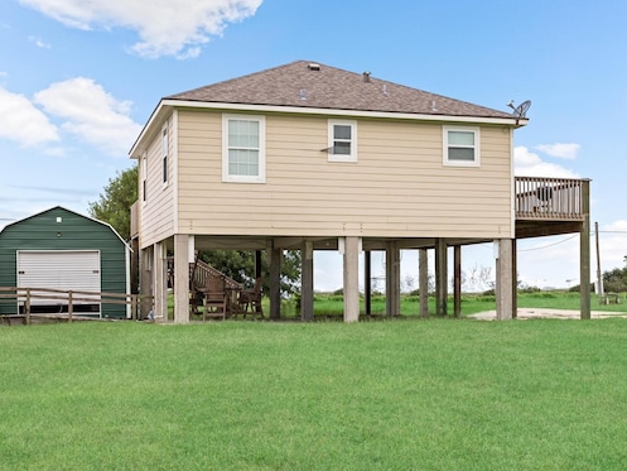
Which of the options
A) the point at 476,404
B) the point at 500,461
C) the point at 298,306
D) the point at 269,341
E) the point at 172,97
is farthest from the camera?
the point at 298,306

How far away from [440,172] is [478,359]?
8.40 meters

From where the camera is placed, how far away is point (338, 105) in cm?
1990

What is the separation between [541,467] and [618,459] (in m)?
0.87

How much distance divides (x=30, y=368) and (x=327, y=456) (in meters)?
7.06

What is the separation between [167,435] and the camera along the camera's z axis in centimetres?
860

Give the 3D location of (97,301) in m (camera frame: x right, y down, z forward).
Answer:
(-5.87, 1.78, 22.50)

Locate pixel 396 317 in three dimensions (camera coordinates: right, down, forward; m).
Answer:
(2.33, 2.30, 22.95)

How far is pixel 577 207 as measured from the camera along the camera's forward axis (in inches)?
852

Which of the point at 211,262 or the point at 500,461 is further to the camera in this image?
the point at 211,262

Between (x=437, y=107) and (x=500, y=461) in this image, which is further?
(x=437, y=107)

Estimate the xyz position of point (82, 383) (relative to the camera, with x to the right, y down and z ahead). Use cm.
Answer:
(-324, 207, 1160)

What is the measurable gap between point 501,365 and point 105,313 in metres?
15.9

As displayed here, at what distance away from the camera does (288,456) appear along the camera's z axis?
770cm

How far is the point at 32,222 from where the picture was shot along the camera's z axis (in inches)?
983

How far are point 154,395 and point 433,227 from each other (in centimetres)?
1143

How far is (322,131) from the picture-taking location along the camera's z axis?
19845mm

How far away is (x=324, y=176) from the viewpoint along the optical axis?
19790 millimetres

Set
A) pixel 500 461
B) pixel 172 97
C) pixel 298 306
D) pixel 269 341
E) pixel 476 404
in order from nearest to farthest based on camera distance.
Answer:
1. pixel 500 461
2. pixel 476 404
3. pixel 269 341
4. pixel 172 97
5. pixel 298 306

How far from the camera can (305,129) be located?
19668 millimetres

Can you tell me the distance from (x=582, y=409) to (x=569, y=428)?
937mm

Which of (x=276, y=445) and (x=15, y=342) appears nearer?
(x=276, y=445)

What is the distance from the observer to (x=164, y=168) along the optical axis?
20.5 m
